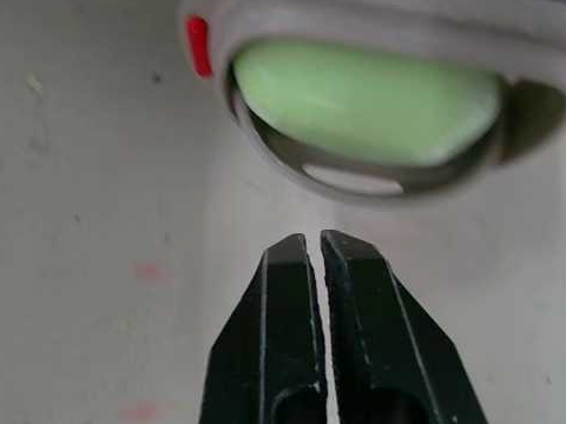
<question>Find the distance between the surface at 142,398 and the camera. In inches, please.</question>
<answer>~4.6in.</answer>
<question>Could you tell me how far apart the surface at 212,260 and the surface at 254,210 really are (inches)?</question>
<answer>~0.7in.</answer>
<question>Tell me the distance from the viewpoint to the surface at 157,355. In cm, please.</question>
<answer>~11.9cm.</answer>
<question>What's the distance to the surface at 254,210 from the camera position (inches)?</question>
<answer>~5.0in.</answer>
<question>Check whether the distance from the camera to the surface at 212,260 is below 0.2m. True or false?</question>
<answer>True.</answer>
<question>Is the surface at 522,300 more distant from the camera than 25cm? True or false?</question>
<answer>False.</answer>
